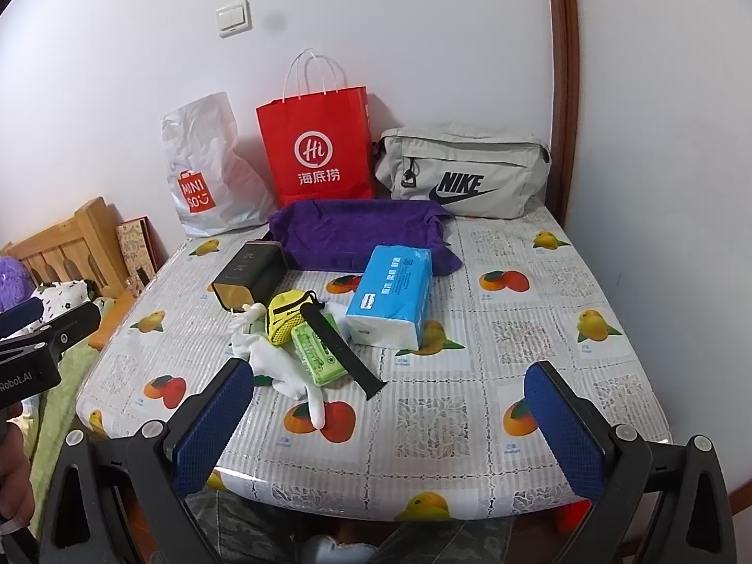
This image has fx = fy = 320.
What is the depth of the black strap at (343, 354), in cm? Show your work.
Physical size ≈ 13.6 cm
Opposite edges: (301, 306), (377, 392)
Size in the image = √((377 − 301)² + (392 − 306)²) = 115 px
Depth = focal length × physical size ÷ size in the image = 320 × 13.6 ÷ 115 = 37.8 cm
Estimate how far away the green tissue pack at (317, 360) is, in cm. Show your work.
Physical size ≈ 7.6 cm
Opposite edges: (292, 329), (333, 380)
Size in the image = √((333 − 292)² + (380 − 329)²) = 65 px
Depth = focal length × physical size ÷ size in the image = 320 × 7.6 ÷ 65 = 37.4 cm
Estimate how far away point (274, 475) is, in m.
0.275
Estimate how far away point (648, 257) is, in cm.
47.0
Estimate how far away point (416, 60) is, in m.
0.644
